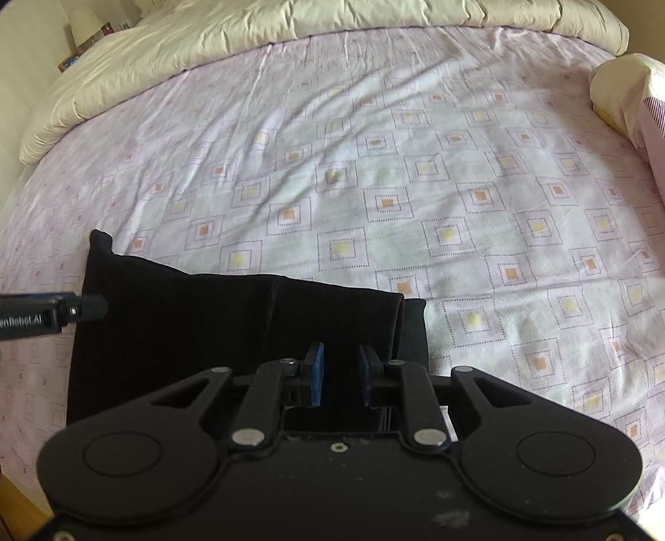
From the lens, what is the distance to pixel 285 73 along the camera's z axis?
408 mm

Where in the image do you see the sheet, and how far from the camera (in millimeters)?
[457, 207], 262 millimeters

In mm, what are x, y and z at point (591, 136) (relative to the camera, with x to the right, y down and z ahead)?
(335, -188, 283)

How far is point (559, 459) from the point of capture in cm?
4.2

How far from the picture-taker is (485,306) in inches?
8.66

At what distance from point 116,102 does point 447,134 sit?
71.2cm

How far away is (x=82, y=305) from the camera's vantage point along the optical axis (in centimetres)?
16.1

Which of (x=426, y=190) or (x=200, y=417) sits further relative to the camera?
(x=426, y=190)

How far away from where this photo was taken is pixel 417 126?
315 mm

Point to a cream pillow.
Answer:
[624,91]

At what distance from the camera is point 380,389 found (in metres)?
0.095

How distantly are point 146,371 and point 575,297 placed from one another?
376 millimetres

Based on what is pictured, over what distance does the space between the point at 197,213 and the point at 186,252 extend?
4.8cm

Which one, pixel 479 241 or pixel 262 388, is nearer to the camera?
pixel 262 388

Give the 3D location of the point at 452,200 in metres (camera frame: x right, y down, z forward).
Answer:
(0.102, -0.070, 0.266)

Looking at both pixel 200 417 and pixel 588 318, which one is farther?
pixel 588 318

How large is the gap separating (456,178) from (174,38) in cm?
66.4

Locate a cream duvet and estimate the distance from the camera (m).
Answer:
(289, 34), 0.456 m

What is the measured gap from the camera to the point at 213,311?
0.232 metres

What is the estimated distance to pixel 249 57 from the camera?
18.26 inches
